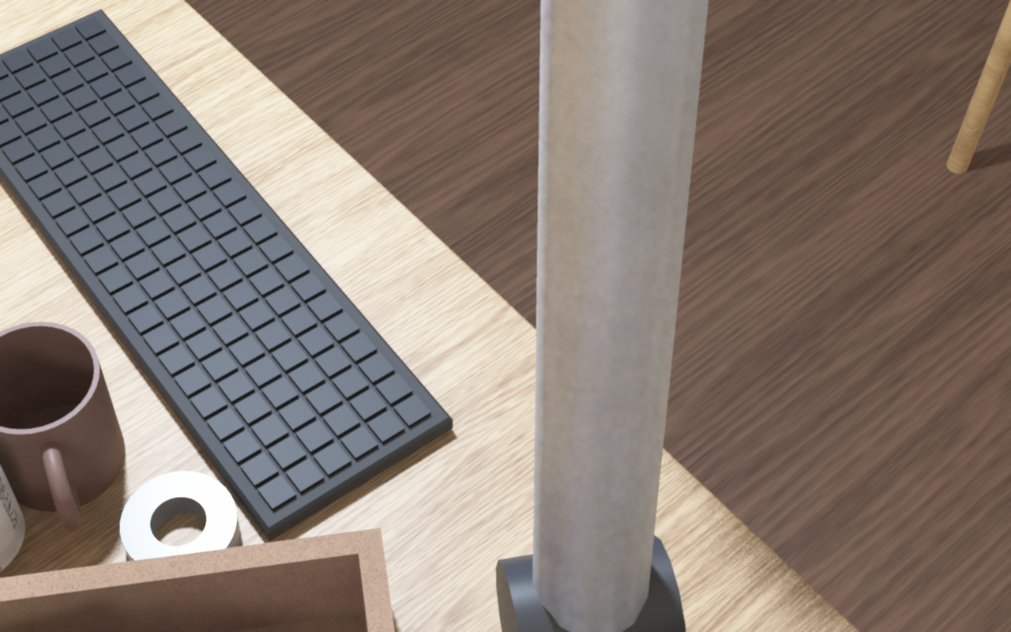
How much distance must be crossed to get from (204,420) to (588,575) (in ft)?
1.073

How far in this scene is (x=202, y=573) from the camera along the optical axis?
803 millimetres

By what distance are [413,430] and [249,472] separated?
9.9cm

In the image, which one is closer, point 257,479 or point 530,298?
point 257,479

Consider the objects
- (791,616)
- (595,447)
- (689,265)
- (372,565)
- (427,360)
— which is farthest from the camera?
(689,265)

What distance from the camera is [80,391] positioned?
930 millimetres

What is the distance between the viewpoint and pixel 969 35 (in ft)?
7.415

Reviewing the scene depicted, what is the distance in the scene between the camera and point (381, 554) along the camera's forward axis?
0.813 meters

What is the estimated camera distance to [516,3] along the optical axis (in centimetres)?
226.9

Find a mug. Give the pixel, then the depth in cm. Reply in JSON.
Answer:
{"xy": [43, 396], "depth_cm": 93.2}

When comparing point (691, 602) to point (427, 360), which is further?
point (427, 360)

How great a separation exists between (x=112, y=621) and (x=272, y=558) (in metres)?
0.097

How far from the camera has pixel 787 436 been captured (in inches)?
72.77

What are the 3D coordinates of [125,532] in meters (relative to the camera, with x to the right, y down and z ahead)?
(-0.213, 0.121, 0.878)

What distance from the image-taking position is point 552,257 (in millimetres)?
572

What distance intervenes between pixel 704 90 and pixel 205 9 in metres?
0.722

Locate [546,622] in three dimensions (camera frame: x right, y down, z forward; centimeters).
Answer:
(1.9, 14.2, 72.2)

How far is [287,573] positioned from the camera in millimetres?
817
